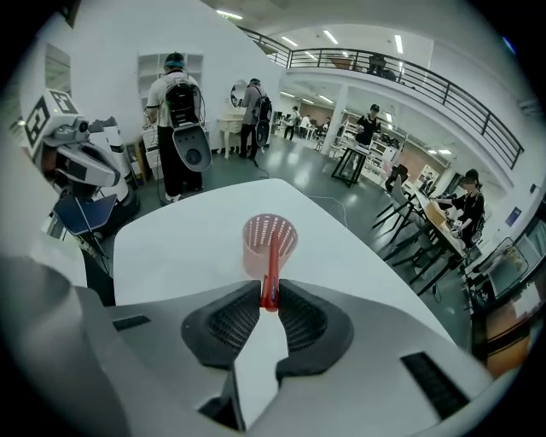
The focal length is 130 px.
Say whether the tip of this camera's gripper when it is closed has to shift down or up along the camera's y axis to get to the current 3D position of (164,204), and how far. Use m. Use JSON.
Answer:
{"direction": "up", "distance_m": 0.199}

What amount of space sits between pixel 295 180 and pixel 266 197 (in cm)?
190.7

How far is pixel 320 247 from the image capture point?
0.32m

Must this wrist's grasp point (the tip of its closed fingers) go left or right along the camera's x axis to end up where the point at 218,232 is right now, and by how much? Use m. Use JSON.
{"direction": "left", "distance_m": 0.119}

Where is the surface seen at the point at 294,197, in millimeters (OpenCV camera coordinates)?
(85, -67, 456)

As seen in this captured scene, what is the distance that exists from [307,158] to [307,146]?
1429 millimetres

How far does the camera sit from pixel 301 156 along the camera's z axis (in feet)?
10.75

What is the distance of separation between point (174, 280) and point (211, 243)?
0.11m

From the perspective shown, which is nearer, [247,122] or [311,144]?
[247,122]

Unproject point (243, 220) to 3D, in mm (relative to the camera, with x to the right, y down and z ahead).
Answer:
(-74, 12, 339)

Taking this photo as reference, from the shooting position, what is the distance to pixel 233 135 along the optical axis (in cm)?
232.9

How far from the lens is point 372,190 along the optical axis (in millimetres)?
2678

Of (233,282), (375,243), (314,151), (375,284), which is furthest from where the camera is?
(314,151)

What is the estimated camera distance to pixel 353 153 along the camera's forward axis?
2430 millimetres

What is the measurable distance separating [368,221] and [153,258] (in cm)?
231.3

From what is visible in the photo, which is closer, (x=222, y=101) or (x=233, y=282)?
(x=233, y=282)

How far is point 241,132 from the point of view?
232.1 centimetres

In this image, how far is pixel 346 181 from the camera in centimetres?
253.5

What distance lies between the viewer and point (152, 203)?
4.213 feet

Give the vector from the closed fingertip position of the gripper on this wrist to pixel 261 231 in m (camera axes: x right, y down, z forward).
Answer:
(-0.011, -0.024, 0.130)

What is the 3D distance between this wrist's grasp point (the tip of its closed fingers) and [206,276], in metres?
0.17

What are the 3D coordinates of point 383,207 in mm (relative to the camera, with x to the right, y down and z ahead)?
(2316, -175, 2165)

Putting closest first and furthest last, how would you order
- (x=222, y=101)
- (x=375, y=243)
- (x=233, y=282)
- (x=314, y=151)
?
(x=233, y=282) → (x=375, y=243) → (x=222, y=101) → (x=314, y=151)

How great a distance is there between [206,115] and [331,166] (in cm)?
312.9

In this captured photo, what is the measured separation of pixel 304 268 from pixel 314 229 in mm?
130

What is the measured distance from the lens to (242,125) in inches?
85.25

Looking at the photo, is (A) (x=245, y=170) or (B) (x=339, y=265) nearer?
(B) (x=339, y=265)
